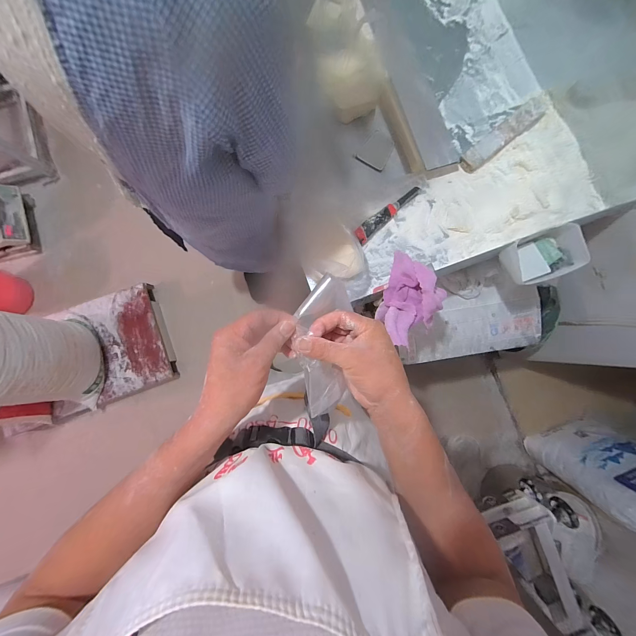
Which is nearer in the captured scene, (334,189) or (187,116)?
(187,116)

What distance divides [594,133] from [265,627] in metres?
1.17

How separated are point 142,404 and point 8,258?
112.5 centimetres

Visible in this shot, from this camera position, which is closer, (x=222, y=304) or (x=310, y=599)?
(x=310, y=599)

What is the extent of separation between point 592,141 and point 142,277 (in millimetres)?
1935

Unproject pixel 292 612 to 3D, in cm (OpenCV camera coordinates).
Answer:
(-1.4, 16.2, 15.1)

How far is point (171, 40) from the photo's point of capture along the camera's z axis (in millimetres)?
237

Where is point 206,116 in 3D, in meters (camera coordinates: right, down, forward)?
(-0.117, -0.211, 0.286)

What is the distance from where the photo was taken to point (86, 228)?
1.66 metres

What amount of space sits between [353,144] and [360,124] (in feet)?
0.35

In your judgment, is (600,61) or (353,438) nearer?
(353,438)

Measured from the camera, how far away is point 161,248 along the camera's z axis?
1537 mm

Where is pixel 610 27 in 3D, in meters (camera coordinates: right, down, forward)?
(0.686, -0.680, 0.640)

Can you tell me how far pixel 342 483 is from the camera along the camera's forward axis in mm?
284

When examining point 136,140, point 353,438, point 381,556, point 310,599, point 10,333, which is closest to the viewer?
point 310,599

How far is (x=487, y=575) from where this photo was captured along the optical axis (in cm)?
30.4

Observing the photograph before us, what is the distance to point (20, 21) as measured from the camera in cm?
23.7

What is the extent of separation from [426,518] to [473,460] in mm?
1593

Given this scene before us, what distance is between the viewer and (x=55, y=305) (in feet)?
5.12

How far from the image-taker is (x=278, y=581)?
16.7cm

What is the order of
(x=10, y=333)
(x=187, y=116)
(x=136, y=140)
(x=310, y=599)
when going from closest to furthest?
(x=310, y=599)
(x=187, y=116)
(x=136, y=140)
(x=10, y=333)

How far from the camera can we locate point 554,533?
1.19m

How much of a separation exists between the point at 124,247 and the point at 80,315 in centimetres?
42.5
